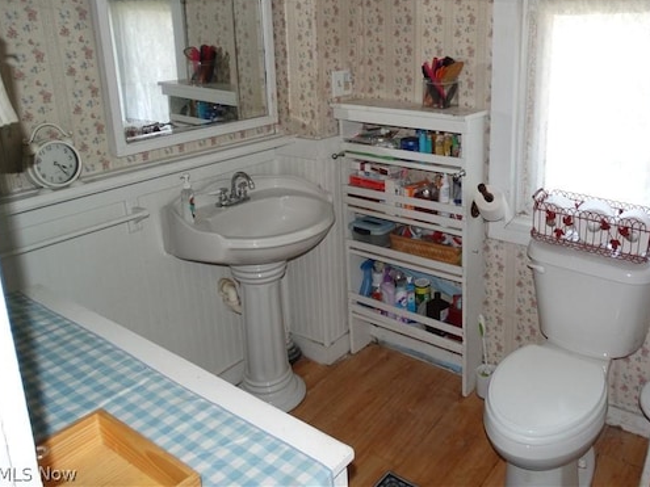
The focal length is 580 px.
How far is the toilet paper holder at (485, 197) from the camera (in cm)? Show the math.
Opposite edges: (485, 184), (474, 218)
Physical size ~ 14.6 cm
Apparent size = sqrt((485 - 474)**2 + (218 - 184)**2) = 36 px
Depth = focal length * physical size / apparent size = 580 * 14.6 / 36 = 235.2 cm
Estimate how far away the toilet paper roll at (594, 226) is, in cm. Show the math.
Opposite edges: (596, 199), (596, 246)
Physical size ~ 16.6 cm
Apparent size = 246 - 199 = 47 px
Depth = focal length * physical size / apparent size = 580 * 16.6 / 47 = 204.9 cm
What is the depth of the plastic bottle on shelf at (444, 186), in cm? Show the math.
Opposite edges: (445, 173), (445, 203)
Physical size ~ 12.8 cm
Apparent size = 203 - 173 = 30 px
Depth = focal length * physical size / apparent size = 580 * 12.8 / 30 = 247.5 cm
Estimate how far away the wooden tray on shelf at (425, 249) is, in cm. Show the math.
Opposite edges: (389, 240), (462, 257)
Physical size ~ 32.6 cm
Apparent size = sqrt((462 - 389)**2 + (257 - 240)**2) = 75 px
Depth = focal length * physical size / apparent size = 580 * 32.6 / 75 = 252.1 cm
